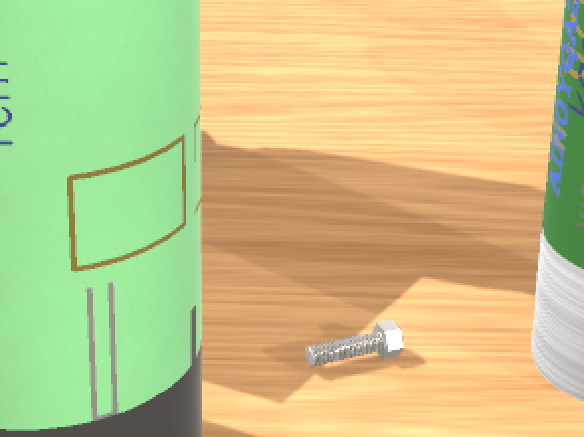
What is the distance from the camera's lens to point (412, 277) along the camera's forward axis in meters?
0.466

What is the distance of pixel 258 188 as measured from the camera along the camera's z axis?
0.520 m

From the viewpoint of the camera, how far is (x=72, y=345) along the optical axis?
1.031 feet

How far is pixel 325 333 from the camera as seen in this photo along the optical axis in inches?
17.13

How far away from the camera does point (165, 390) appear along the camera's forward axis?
33.6 cm

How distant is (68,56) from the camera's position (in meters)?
0.285

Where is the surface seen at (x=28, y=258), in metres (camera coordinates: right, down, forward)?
(-0.054, 0.008, 0.302)

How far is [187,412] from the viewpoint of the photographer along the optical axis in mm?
349

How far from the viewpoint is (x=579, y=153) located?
0.380 metres

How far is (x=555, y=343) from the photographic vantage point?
1.339 ft
